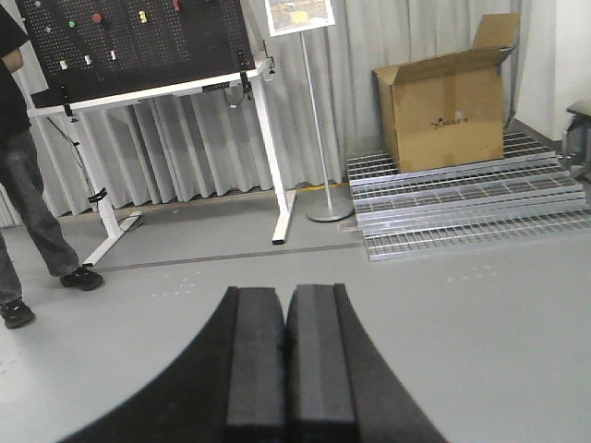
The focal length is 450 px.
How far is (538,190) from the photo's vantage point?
6.704ft

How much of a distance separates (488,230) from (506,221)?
0.102m

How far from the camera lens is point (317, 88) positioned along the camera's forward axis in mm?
2730

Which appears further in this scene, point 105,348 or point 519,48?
point 519,48

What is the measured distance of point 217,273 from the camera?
2133 millimetres

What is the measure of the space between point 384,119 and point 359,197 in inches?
23.48

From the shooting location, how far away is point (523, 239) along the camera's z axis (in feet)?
6.335

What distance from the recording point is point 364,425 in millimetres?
75

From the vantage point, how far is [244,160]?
2.946 metres

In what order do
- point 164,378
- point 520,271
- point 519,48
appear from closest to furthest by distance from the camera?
point 164,378, point 520,271, point 519,48

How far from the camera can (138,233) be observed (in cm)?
278.9

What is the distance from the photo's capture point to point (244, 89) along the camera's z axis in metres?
2.036

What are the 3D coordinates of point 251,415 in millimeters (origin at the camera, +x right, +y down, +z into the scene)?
(-5, 35, 76)

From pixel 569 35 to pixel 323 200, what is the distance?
155.2cm

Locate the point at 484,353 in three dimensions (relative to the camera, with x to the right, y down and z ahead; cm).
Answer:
(60.0, 45.5, 138.3)

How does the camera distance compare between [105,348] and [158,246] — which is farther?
[158,246]

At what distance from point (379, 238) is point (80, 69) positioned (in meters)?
1.585

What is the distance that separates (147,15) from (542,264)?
1.902 meters

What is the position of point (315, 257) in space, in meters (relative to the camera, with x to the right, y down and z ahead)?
(0.142, 0.256, 2.108)

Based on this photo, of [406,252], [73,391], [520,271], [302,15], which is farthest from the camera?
[302,15]

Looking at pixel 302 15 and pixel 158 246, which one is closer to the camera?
pixel 302 15

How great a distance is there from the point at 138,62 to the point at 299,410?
2201 millimetres

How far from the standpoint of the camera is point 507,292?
1.630m
